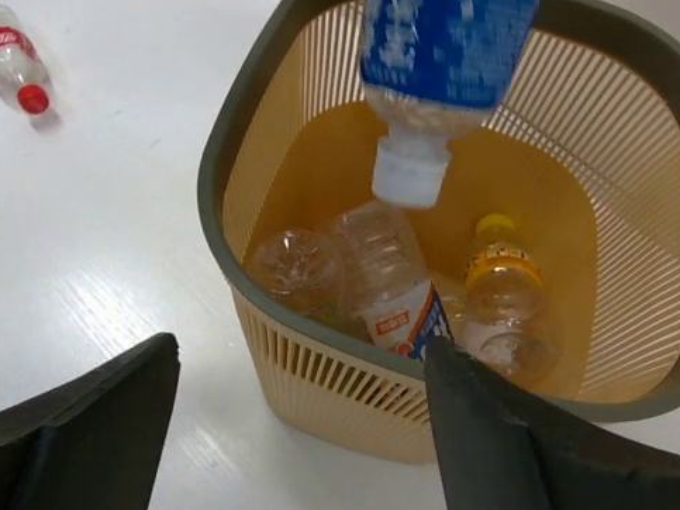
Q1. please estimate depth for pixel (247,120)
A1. 0.279 m

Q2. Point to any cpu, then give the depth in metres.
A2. I can't find the cpu in this picture.

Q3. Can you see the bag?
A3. Nope

